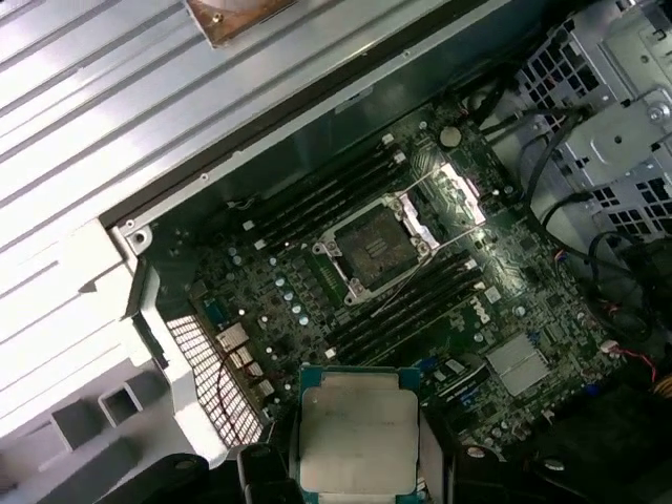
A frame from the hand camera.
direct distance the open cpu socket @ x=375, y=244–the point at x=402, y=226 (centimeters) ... 3.0
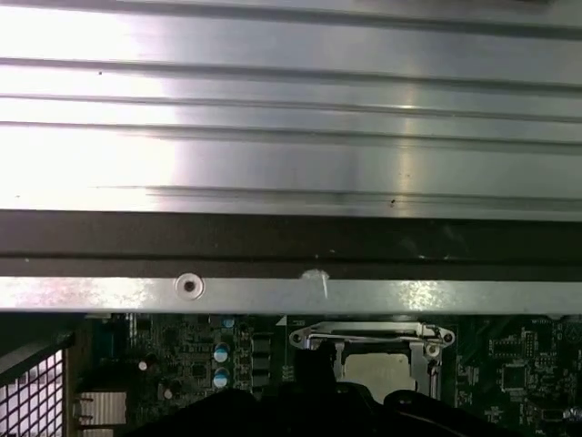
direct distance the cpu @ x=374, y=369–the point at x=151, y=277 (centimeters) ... 18.3
